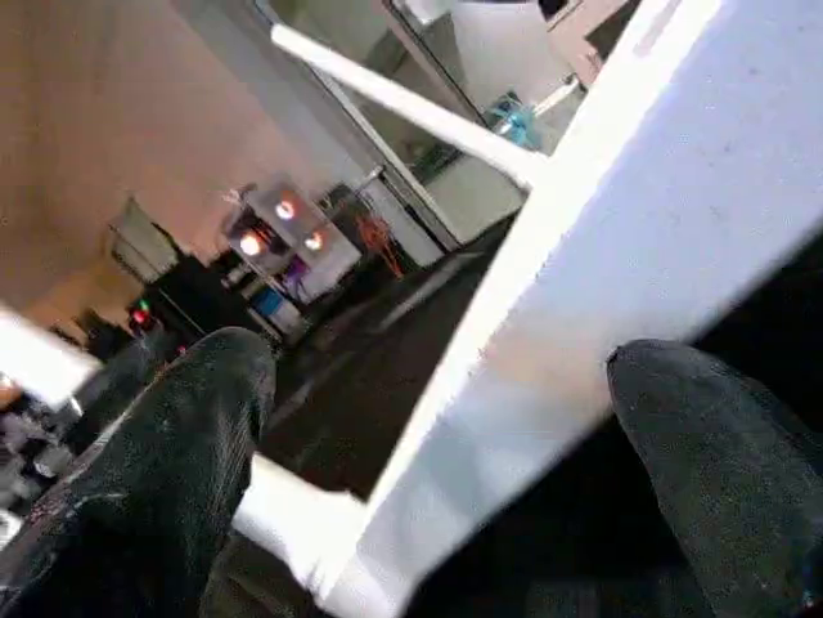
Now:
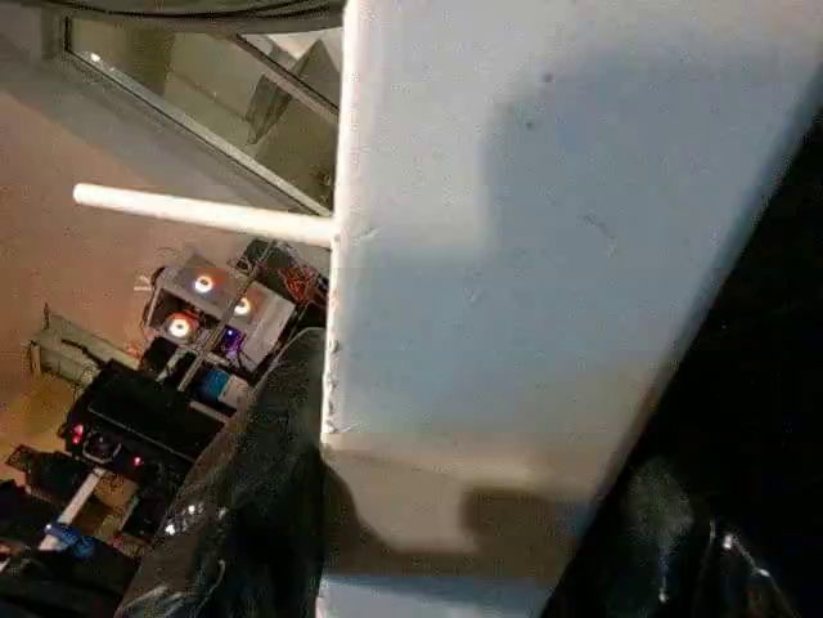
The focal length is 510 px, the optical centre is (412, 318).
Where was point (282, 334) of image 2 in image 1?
[343, 277]
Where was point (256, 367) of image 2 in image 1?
[311, 301]
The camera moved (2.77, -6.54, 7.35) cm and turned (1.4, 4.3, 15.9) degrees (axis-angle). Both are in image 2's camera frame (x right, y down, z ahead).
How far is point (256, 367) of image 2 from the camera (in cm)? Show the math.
In image 1: (311, 301)
Lens distortion: small
Without the rotation = (311, 301) rotated by (-1.4, -4.3, -15.9) degrees = (272, 347)
Parallax in y = 347 - 367 = -20 px
Pixels from centre = 347 - 318 = 29 px
Depth = (focal length * move down - pixels from centre * move ahead) / parallax = (510 * (-6.54) - 29 * 7.35) / (-20) = (-3335.4 - 213.15) / (-20) = -3548.55 / (-20) = 177.4 cm
